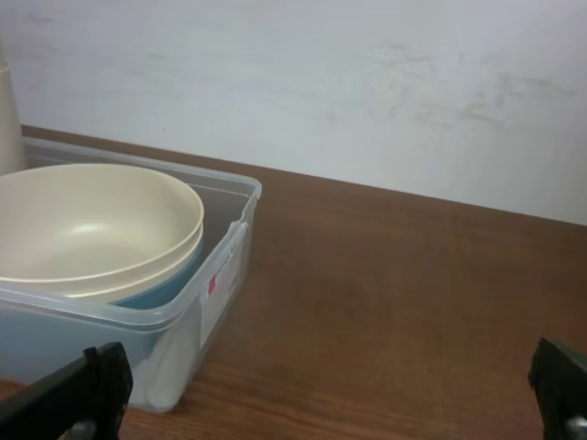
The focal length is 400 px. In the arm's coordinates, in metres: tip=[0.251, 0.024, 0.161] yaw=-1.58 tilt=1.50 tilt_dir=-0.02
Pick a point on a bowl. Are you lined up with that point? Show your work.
Bowl: at (65, 230)
Spot straight below the gripper: below the picture
Gap right in the picture ≈ -0.214 m
Gap up in the picture ≈ 0.233 m
Picture right, in the arm's axes = (cos(yaw), sin(yaw)) = (cos(-1.58), sin(-1.58)) = (-0.009, -1.000)
Picture up, in the arm's axes = (-sin(yaw), cos(yaw)) = (1.000, -0.009)
Move = gap right × picture right + gap up × picture up = -0.214 × (-0.009, -1.000) + 0.233 × (1.000, -0.009) = (0.235, 0.212) m
Target = tip + move = (0.251, 0.024) + (0.235, 0.212) = (0.486, 0.236) m
Distance to move = √(0.235² + 0.212²) = 0.316 m
Lined up (within 0.02 m)? 0.316 ≥ 0.02, so no
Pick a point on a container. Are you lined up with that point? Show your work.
Container: at (11, 334)
Spot straight below the gripper: below the picture
Gap right in the picture ≈ -0.168 m
Gap up in the picture ≈ 0.100 m
Picture right, in the arm's axes = (cos(yaw), sin(yaw)) = (cos(-1.58), sin(-1.58)) = (-0.009, -1.000)
Picture up, in the arm's axes = (-sin(yaw), cos(yaw)) = (1.000, -0.009)
Move = gap right × picture right + gap up × picture up = -0.168 × (-0.009, -1.000) + 0.100 × (1.000, -0.009) = (0.102, 0.167) m
Target = tip + move = (0.251, 0.024) + (0.102, 0.167) = (0.353, 0.191) m
Distance to move = √(0.102² + 0.167²) = 0.196 m
Lined up (within 0.02 m)? 0.196 ≥ 0.02, so no
